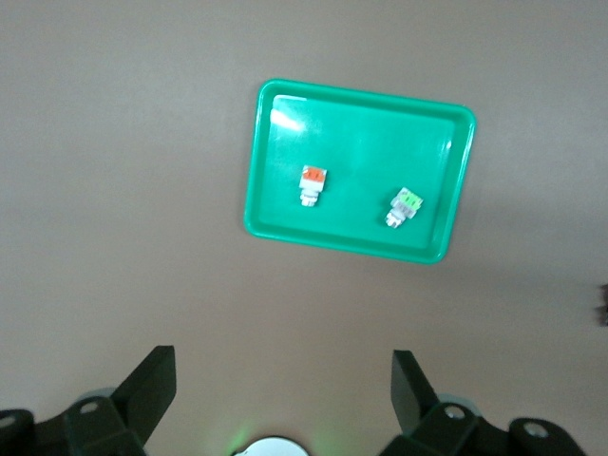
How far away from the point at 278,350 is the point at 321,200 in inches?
11.42

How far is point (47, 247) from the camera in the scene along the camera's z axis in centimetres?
66.7

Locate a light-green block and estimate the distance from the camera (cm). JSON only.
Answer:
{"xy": [408, 201], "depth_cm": 58.2}

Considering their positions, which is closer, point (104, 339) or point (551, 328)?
point (551, 328)

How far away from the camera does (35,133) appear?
62.2 cm

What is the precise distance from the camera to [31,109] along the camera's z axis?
613 mm

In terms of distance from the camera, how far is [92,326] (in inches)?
27.46

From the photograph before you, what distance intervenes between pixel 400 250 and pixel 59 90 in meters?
0.63

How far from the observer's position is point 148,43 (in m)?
0.58

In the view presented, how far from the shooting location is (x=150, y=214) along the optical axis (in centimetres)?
64.2

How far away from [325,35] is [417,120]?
7.64 inches

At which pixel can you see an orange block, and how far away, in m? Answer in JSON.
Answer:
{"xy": [313, 185], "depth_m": 0.586}

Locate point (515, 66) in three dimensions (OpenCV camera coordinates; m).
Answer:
(0.318, -0.254, 0.557)

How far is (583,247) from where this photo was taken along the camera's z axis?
2.008ft

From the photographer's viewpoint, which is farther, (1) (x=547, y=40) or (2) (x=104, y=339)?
(2) (x=104, y=339)

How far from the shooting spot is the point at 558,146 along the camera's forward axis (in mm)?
579

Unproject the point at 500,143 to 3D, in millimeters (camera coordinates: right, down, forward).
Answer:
(308, -141, 583)

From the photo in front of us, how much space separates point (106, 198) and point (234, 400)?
447 mm

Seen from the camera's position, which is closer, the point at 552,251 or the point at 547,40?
the point at 547,40

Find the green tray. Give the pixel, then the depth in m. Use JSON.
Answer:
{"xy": [361, 124], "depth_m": 0.590}
